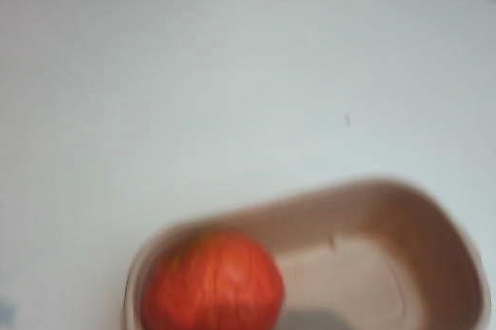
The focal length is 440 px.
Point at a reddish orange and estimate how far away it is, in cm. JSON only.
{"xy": [212, 299], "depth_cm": 21.1}
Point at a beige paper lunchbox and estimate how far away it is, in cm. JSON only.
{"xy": [387, 292], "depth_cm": 27.5}
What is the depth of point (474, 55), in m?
0.375
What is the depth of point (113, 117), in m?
0.372
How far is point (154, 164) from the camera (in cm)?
34.2
